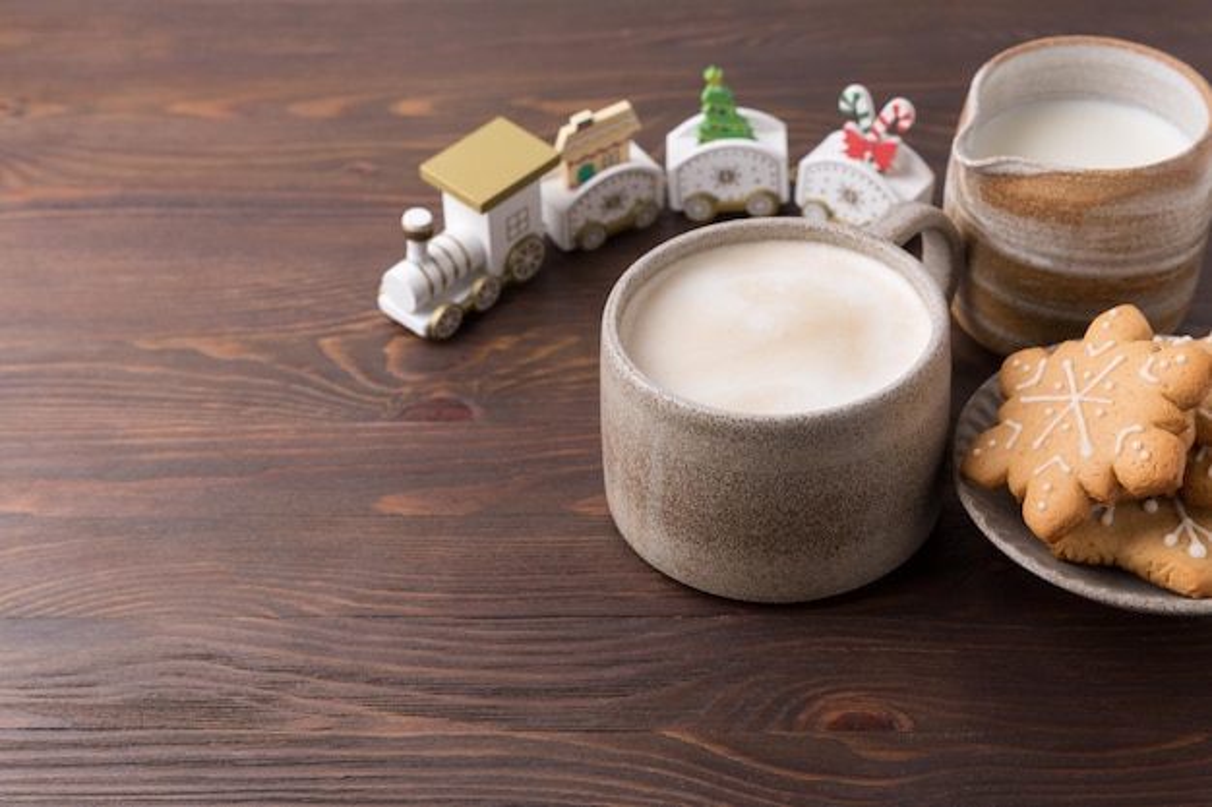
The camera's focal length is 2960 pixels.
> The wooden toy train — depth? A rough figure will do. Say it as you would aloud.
Nine hundred thirty-four millimetres
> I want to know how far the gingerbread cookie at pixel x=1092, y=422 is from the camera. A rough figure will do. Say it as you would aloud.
Seven hundred eighty-eight millimetres
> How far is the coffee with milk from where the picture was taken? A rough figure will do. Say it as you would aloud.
Eight hundred nineteen millimetres
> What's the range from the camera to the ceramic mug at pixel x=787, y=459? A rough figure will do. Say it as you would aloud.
Seven hundred seventy-nine millimetres
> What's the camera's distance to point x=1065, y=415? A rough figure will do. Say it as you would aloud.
Seven hundred ninety-five millimetres
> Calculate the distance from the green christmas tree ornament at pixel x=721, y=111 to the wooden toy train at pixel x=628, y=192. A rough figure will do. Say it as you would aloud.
Thirty-nine millimetres
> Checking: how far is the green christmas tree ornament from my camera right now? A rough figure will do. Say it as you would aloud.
Nine hundred thirty-seven millimetres
